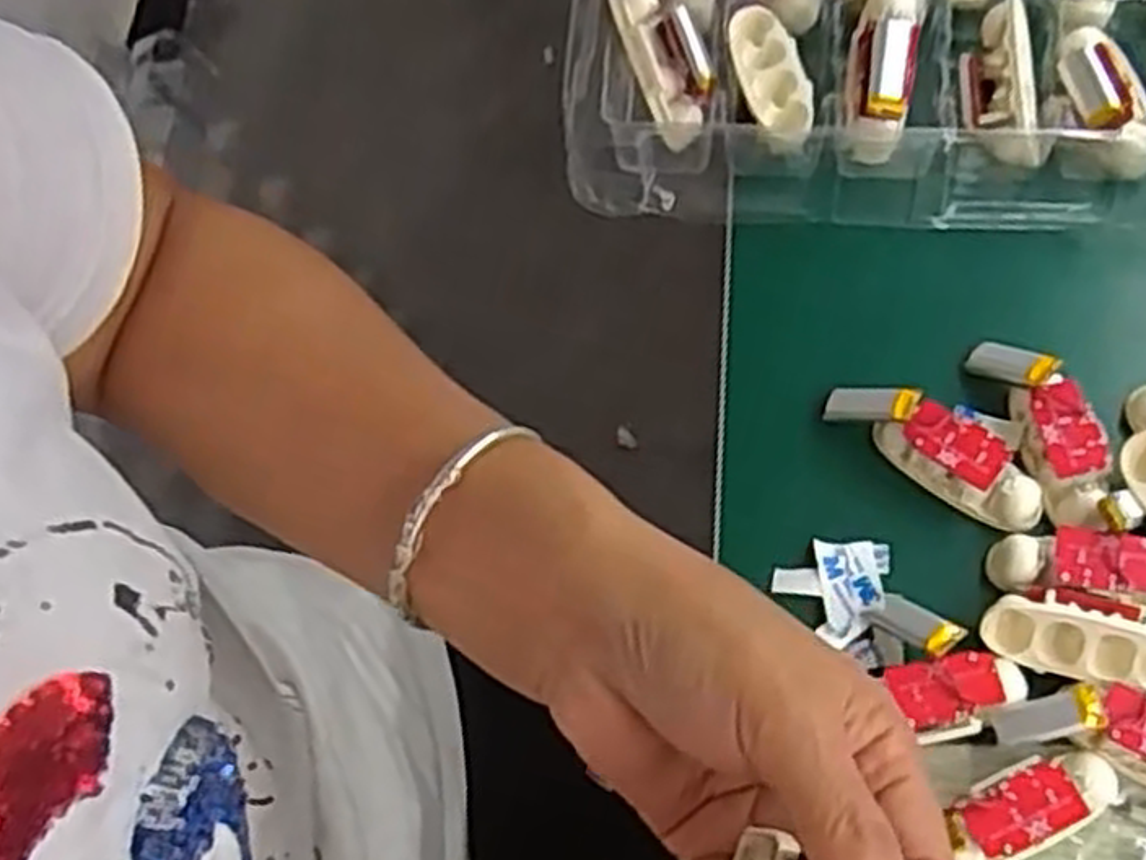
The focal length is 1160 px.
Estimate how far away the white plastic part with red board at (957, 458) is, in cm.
41.0
